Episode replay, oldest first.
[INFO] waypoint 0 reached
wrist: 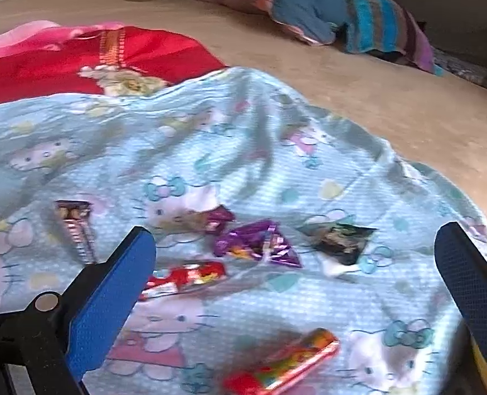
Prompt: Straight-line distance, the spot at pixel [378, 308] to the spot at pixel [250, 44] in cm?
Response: 88.3 centimetres

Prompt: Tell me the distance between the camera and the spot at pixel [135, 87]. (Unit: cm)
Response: 53.9 centimetres

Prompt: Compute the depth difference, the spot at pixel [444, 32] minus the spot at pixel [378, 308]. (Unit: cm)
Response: 97.7 centimetres

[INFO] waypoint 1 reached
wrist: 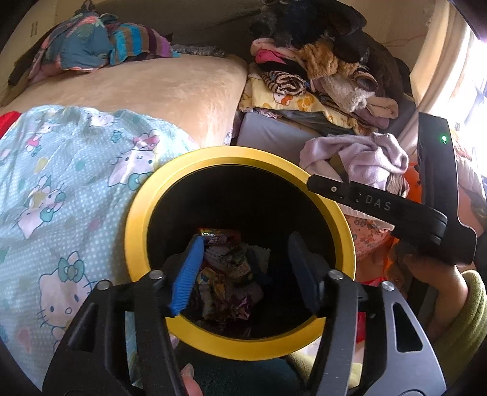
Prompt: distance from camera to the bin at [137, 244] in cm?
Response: 15.1 centimetres

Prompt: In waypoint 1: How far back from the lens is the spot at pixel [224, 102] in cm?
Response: 57.5 centimetres

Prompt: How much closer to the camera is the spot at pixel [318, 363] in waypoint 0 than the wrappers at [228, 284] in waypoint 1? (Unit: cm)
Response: 8.3 centimetres

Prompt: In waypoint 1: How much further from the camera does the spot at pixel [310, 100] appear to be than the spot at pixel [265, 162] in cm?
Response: 52.4 centimetres

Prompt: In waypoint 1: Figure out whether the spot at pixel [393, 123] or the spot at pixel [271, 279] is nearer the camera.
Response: The spot at pixel [271, 279]

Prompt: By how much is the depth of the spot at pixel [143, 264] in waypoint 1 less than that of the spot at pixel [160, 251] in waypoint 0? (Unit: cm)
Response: 17.9 centimetres

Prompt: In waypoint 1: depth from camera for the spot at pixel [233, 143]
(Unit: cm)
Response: 100.3 centimetres

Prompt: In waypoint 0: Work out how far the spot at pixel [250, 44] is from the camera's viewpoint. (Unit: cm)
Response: 96.3 centimetres

